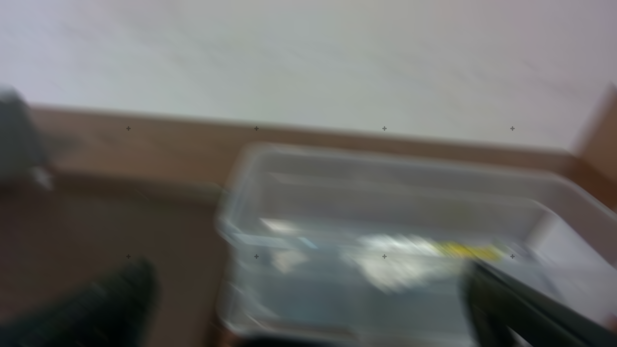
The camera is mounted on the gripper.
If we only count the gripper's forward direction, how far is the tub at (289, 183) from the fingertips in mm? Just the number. 217
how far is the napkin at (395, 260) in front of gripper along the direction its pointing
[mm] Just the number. 88
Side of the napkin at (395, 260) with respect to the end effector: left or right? right
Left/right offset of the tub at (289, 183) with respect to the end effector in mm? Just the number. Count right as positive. -18
